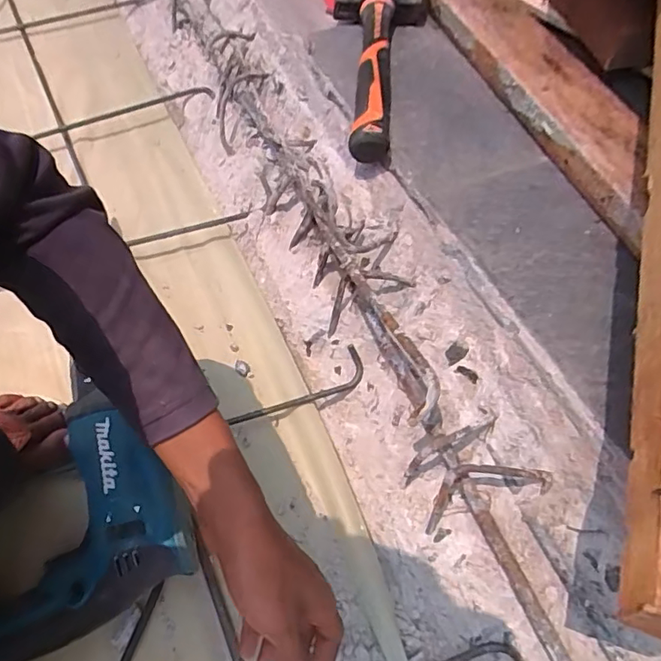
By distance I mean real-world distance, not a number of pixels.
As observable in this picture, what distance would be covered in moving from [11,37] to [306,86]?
56.5 centimetres

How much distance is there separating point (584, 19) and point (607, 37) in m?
0.040

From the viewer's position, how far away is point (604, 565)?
1.380 feet

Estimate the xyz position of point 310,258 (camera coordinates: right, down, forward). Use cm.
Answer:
(-2.9, -7.7, 60.7)

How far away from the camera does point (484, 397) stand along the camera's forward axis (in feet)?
1.566

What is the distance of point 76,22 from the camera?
90.0 cm

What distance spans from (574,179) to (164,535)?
0.474 metres

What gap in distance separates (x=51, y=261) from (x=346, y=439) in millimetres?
344

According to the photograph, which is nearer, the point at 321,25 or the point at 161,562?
the point at 161,562

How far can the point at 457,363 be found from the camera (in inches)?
19.76

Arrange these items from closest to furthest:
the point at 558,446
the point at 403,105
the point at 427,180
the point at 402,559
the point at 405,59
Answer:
the point at 558,446
the point at 402,559
the point at 427,180
the point at 403,105
the point at 405,59

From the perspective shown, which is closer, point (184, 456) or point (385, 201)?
point (184, 456)

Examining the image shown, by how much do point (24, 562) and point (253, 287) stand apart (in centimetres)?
38.2

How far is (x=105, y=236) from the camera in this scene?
0.305m

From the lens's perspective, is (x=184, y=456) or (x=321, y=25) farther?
(x=321, y=25)

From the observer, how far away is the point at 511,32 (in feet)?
2.060

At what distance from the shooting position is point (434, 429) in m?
0.472

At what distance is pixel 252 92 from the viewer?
698 millimetres

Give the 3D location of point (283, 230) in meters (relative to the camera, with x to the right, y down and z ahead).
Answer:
(-0.062, -0.114, 0.642)

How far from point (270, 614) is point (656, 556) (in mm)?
189

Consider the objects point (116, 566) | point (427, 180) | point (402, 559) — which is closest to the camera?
point (116, 566)

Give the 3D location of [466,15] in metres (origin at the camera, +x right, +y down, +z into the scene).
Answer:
(0.134, -0.335, 0.659)

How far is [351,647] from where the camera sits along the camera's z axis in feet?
1.398
